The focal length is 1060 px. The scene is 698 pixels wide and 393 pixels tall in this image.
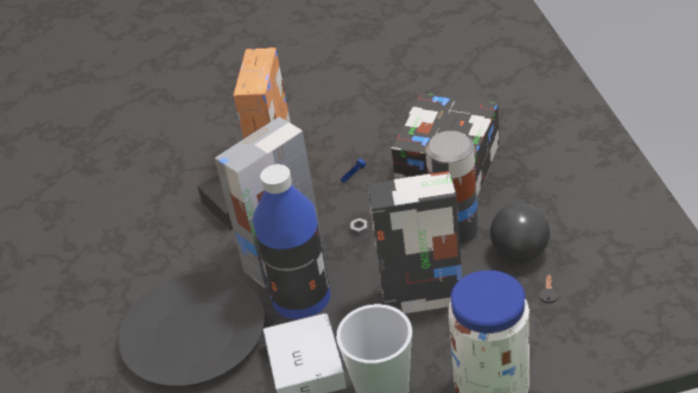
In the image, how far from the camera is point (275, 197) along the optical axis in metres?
1.078

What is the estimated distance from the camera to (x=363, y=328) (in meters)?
1.057

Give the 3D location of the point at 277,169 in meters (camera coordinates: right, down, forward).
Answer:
(-0.073, -0.028, 1.080)

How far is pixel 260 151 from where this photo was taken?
1.118 m

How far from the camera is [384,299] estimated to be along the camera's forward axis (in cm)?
115.0

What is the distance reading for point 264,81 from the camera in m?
1.235

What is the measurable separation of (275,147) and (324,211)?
197 millimetres

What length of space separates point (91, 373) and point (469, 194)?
457 millimetres

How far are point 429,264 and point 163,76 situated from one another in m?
0.624

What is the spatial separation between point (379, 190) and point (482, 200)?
24.7cm

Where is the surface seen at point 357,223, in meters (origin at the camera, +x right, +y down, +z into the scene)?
(0.011, 0.033, 1.267)

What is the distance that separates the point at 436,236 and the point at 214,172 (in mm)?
401

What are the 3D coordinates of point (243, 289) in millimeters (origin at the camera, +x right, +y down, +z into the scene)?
(-118, 104, 1196)

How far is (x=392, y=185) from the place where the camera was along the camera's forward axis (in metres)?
1.075

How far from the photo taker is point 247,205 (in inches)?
44.50

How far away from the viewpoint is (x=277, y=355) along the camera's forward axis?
110.2 cm

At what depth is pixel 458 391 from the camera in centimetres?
105.5
